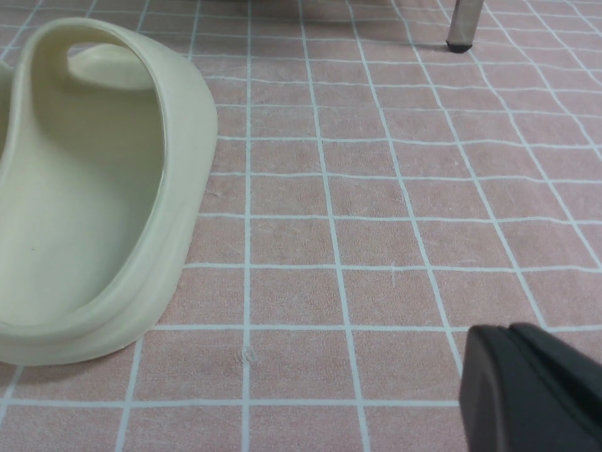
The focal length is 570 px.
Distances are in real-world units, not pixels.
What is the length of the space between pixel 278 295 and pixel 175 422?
3.23 inches

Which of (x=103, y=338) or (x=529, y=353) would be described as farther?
(x=103, y=338)

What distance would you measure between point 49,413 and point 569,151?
36.3cm

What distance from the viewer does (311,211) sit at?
1.101 feet

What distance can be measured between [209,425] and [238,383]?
0.023 meters

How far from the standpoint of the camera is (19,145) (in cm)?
28.4

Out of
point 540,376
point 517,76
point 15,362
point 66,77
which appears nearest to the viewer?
point 540,376

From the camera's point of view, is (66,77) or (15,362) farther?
(66,77)

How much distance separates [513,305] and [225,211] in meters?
0.164

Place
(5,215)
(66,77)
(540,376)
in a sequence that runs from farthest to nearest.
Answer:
(66,77), (5,215), (540,376)

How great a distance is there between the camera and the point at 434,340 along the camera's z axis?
276 mm

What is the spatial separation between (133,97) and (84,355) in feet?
0.664

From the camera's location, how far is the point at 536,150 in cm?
40.4

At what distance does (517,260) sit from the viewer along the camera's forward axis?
322 mm

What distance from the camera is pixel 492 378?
9.3 centimetres

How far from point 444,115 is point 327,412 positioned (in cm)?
26.3

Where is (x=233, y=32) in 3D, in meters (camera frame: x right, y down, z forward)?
(-0.060, -0.171, 0.507)

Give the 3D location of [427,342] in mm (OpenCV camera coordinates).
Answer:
(60, 56, 275)

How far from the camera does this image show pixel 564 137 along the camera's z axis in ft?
1.376

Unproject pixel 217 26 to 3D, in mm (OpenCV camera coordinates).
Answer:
(-76, -179, 514)

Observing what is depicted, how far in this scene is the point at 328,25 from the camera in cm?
53.3

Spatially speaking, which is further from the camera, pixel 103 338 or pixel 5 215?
pixel 5 215

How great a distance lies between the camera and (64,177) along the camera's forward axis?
30.4cm
